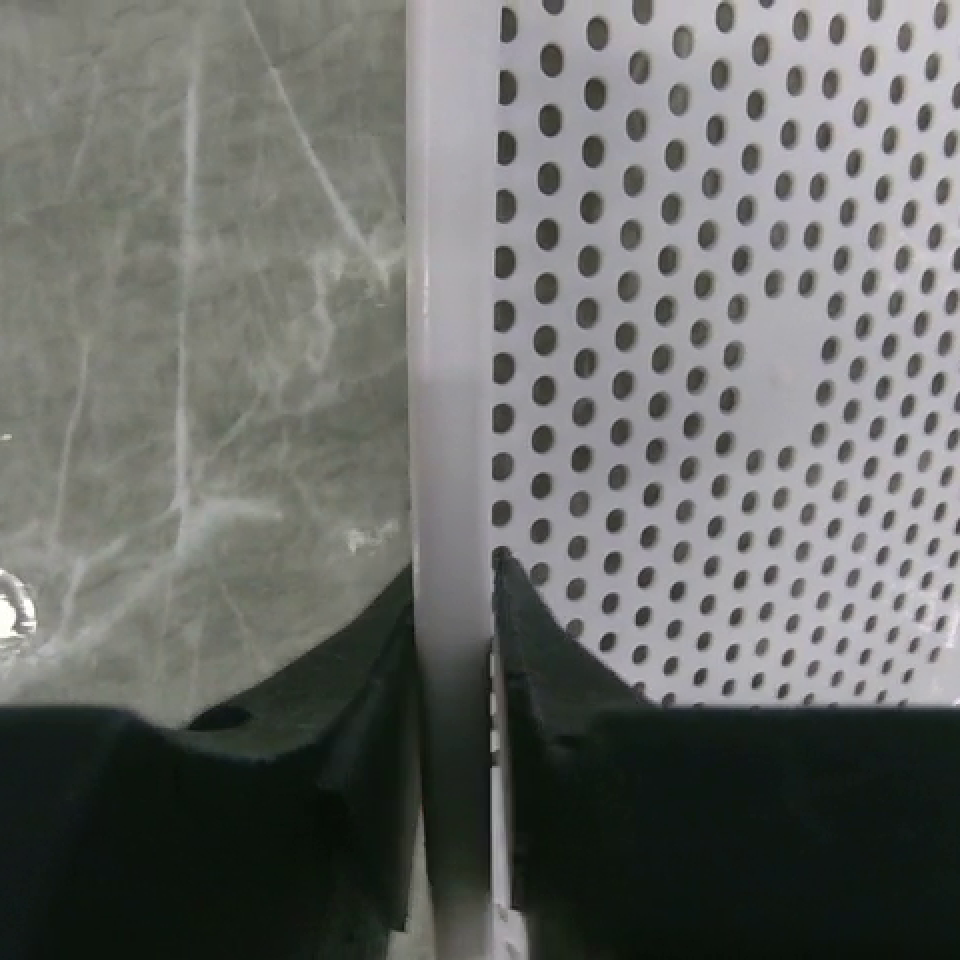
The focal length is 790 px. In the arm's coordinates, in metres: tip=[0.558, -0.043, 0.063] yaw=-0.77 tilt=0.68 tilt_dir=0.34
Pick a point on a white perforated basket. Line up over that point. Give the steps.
White perforated basket: pixel (777, 361)
Spot straight below the gripper: (408, 505)
Error right in the image ≈ 0.101 m
Error up in the image ≈ 0.031 m
Image right, in the arm's axes = (cos(yaw), sin(yaw)) = (cos(-0.77), sin(-0.77)) = (0.718, -0.696)
Image up, in the arm's axes = (-sin(yaw), cos(yaw)) = (0.696, 0.718)
Move = error right * image right + error up * image up = 0.101 * (0.718, -0.696) + 0.031 * (0.696, 0.718) = (0.094, -0.048) m
Goal = tip + move = (0.558, -0.043) + (0.094, -0.048) = (0.652, -0.091) m
Length of the move = sqrt(0.094^2 + (-0.048)^2) = 0.106 m
Lined up to begin with (within 0.02 m)? 0.106 >= 0.02, so no
